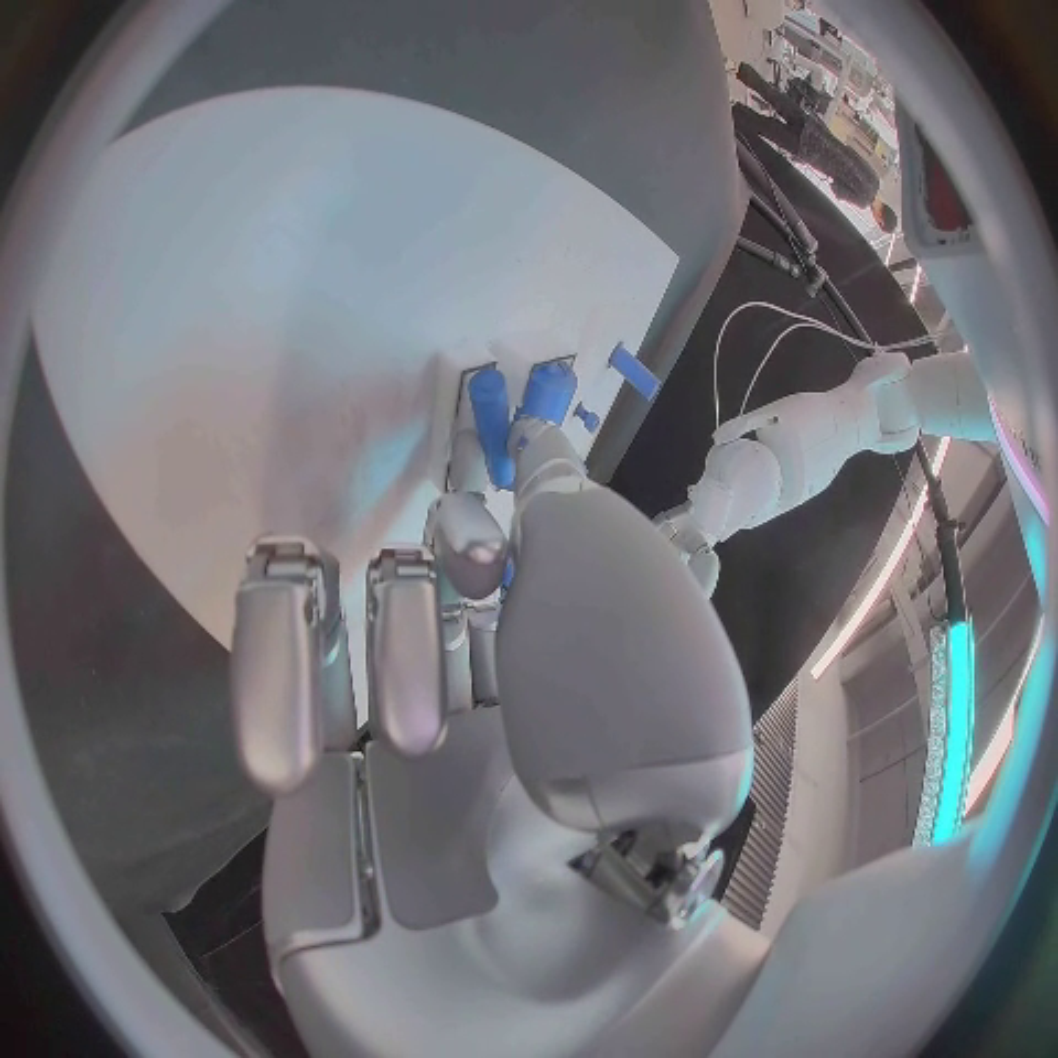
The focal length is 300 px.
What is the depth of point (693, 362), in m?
0.620
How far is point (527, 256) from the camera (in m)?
0.107
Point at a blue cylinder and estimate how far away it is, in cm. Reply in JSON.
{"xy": [622, 362], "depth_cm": 22.0}
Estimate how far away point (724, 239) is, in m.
0.334
